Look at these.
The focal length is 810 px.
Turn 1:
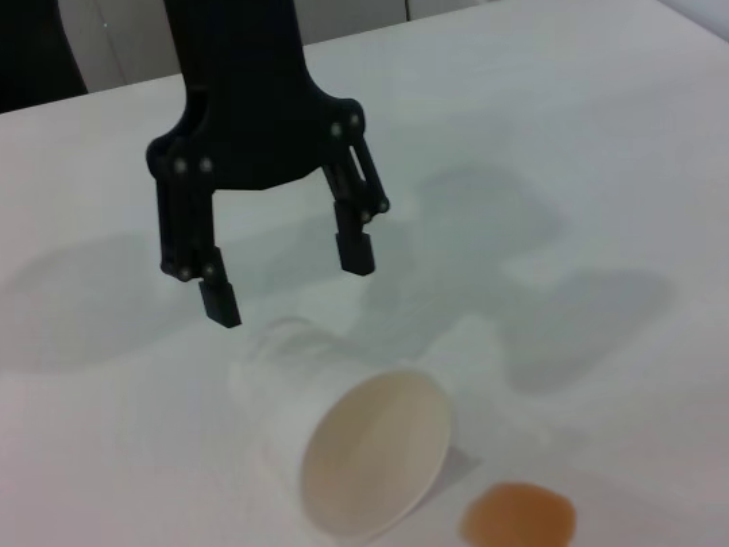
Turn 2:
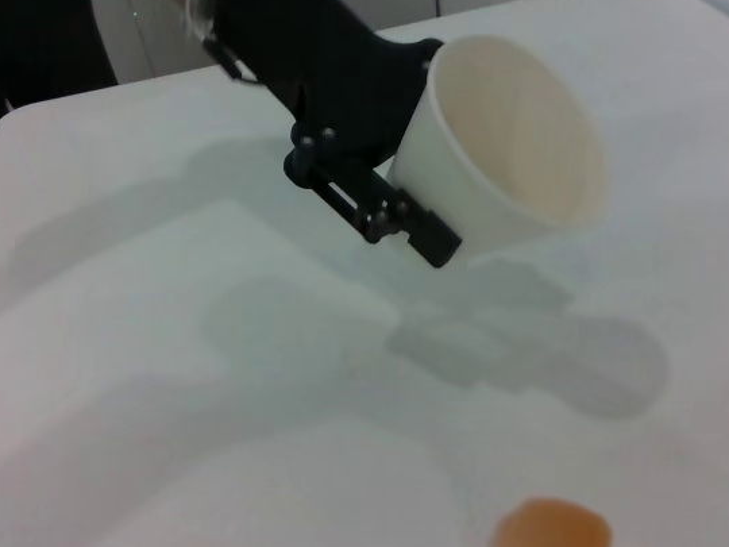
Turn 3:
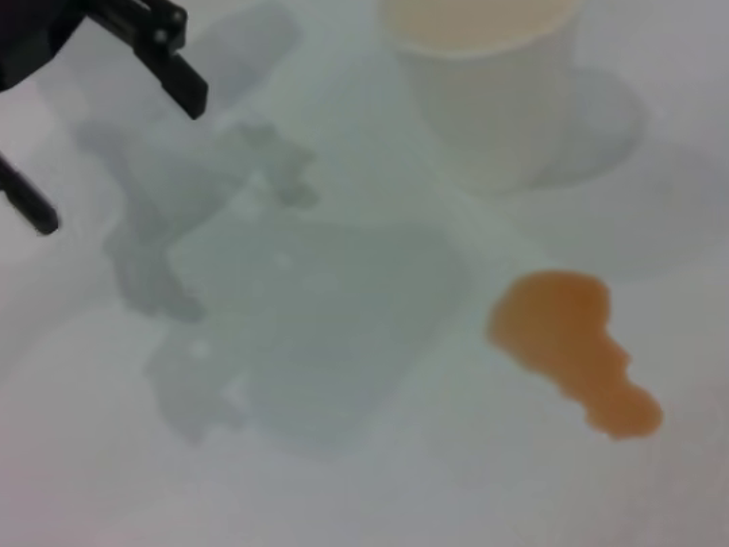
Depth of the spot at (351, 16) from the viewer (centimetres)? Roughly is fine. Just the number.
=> 45
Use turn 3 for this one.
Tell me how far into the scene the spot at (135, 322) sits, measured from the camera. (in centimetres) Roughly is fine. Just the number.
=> 36
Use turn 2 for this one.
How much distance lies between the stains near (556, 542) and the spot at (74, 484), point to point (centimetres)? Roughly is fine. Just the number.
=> 22
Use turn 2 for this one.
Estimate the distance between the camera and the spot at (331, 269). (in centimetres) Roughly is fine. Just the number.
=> 48
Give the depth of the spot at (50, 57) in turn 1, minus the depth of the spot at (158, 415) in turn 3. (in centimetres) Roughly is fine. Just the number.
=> 75
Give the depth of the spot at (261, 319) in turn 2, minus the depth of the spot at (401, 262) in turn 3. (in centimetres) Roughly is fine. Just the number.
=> 11
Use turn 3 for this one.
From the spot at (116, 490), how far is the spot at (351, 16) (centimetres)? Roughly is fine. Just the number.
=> 28
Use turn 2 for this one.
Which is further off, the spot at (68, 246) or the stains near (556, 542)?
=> spot at (68, 246)
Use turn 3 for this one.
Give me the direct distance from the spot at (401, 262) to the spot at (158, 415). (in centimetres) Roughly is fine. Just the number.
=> 12
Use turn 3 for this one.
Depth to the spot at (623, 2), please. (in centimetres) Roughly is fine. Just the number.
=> 41
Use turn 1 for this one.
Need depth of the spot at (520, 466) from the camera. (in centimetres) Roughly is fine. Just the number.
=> 36
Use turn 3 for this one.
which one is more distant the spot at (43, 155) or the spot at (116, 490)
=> spot at (43, 155)
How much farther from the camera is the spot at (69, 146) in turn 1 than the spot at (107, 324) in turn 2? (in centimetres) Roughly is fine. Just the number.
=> 18
